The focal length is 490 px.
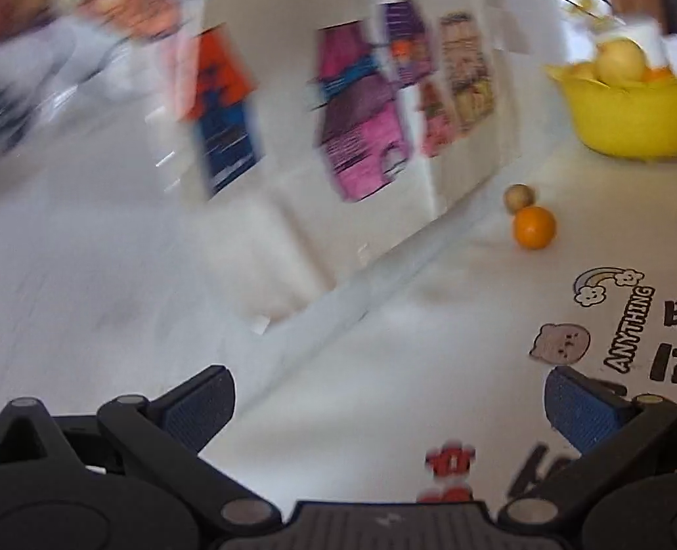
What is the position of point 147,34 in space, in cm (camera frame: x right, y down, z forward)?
(-9.1, -10.9, 19.3)

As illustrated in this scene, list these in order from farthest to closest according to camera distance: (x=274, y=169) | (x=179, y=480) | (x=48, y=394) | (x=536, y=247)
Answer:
(x=536, y=247) → (x=274, y=169) → (x=48, y=394) → (x=179, y=480)

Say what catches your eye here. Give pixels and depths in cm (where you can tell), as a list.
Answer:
- yellow bowl [638,109]: 39.2 cm
- small brown round fruit [518,196]
- pale yellow fruit [620,60]: 36.7 cm

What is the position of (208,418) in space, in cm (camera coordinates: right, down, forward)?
(-3.4, 3.7, 12.0)

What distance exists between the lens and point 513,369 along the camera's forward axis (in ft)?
0.800

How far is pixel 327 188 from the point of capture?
287mm

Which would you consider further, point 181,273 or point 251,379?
point 251,379

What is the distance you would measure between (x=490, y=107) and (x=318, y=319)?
0.256 m

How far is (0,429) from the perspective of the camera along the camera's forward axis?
0.076m

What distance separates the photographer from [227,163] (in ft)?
0.780

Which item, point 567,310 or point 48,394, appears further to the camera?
point 567,310

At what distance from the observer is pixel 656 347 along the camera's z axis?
8.71 inches

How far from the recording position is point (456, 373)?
0.837 feet

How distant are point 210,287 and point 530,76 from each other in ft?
1.405

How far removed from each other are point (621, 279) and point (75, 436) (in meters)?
0.314

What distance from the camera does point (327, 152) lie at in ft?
0.929

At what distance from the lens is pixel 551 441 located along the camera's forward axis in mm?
195

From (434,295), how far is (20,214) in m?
0.256
